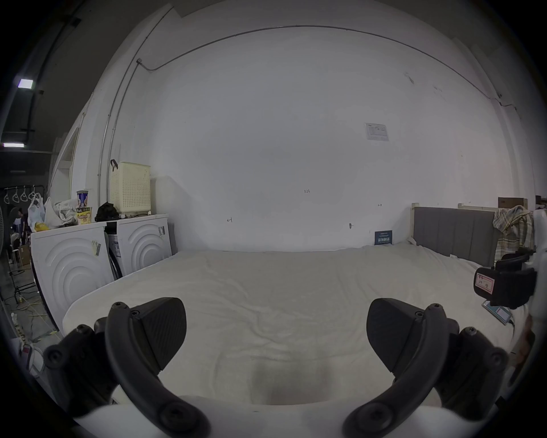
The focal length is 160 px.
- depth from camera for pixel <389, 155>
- About 108.0 cm.
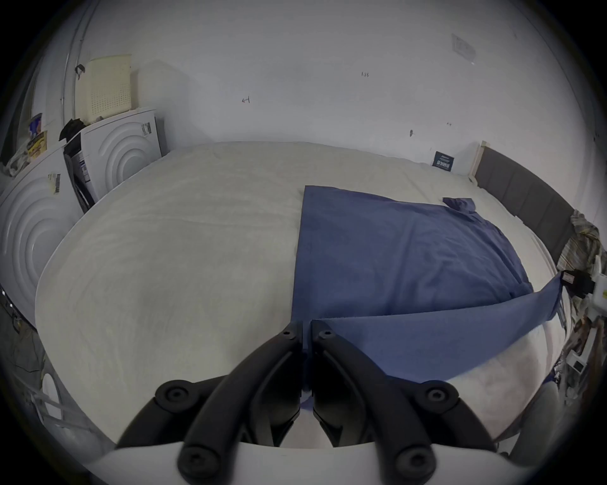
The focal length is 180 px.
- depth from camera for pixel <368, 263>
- About 24.2 cm.
